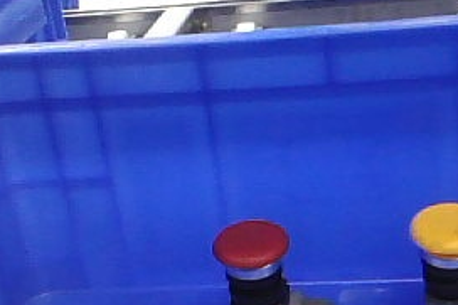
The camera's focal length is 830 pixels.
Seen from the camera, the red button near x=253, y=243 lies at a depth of 415 mm.
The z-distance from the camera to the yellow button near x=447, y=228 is 401 mm.
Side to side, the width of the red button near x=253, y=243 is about 37 mm.
